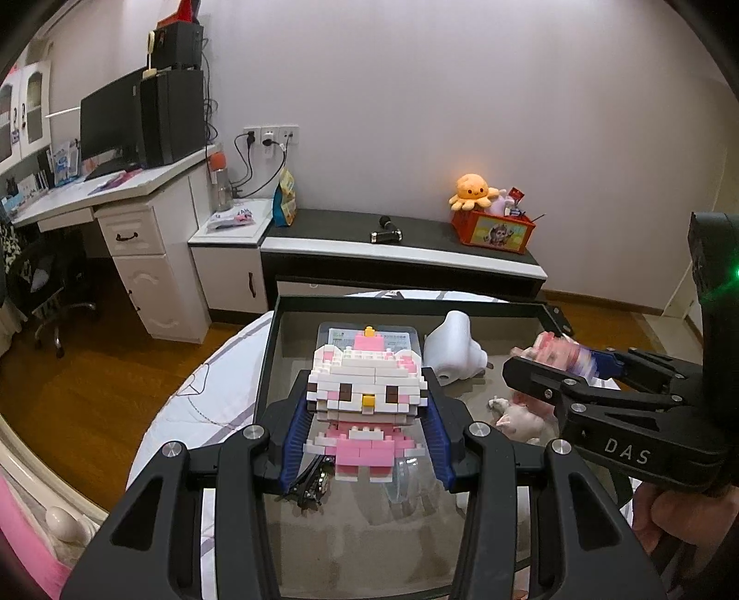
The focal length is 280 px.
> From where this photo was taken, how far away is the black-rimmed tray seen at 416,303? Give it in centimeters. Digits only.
26.1
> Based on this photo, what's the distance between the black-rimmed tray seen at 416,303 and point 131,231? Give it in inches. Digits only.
38.3
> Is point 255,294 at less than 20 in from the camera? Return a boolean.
false
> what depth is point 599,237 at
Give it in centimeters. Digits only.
131.1
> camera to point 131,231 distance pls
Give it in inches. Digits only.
27.7
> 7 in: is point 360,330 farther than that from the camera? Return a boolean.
true
